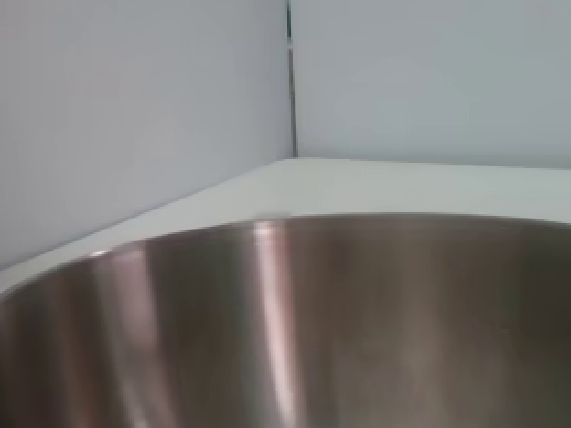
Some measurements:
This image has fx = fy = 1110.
Of the surface at (94, 213) and the surface at (410, 264), the lower depth value goes to the surface at (410, 264).
The actual distance between the bowl at pixel (376, 425) and the surface at (355, 335) is close to 1.3 inches.
Looking at the surface at (130, 52) and the surface at (398, 293), the camera sits closer to the surface at (398, 293).
A straight line from the surface at (94, 213) to the surface at (410, 264) would be 15.2 inches long.
Looking through the camera, the surface at (355, 335) is about 16.2 inches away.
The estimated depth of the bowl at pixel (376, 425) from the camera is 15.9 inches.
The real-world distance between the surface at (540, 299) and the surface at (130, 52) is approximately 17.9 inches.
The surface at (498, 335) lies at roughly 15.6 inches from the camera.
